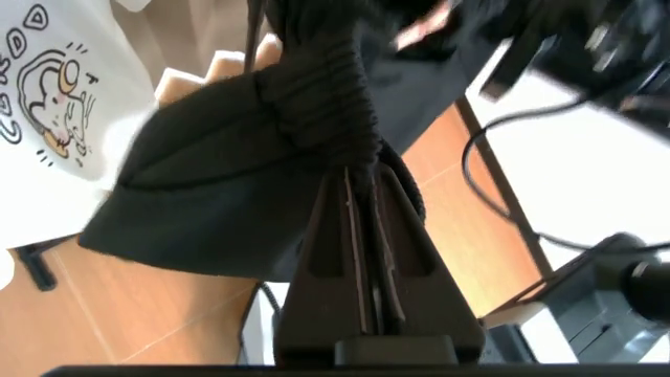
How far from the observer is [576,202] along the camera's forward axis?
123.7 cm

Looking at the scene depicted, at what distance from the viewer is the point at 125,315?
3.452ft

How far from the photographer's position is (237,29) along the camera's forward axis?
1047mm

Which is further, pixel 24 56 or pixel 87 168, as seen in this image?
pixel 87 168

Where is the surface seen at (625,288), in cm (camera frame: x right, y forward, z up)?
(41.0, 47.8, -14.2)

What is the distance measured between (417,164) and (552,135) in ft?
1.69

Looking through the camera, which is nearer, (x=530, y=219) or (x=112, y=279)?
(x=112, y=279)

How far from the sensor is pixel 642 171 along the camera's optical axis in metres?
1.00

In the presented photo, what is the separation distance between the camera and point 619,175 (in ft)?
3.50

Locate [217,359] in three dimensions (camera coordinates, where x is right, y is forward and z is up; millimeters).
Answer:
(-369, 1085, -549)

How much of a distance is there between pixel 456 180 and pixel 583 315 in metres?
1.13

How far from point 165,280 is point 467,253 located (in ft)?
3.93

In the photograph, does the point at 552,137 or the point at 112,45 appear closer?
the point at 112,45

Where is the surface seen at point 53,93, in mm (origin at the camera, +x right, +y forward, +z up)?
(-397, 485, 133)

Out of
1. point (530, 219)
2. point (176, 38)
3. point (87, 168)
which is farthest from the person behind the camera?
point (530, 219)

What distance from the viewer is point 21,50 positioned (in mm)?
406

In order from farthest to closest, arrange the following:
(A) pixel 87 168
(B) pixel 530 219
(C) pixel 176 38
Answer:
1. (B) pixel 530 219
2. (C) pixel 176 38
3. (A) pixel 87 168

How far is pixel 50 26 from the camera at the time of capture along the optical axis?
0.44 metres

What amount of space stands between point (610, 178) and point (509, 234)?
0.54 m

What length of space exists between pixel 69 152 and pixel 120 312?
74.1 centimetres

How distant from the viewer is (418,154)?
1518 millimetres

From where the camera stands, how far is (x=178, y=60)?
3.757 ft

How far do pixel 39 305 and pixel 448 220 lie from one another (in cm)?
148.2
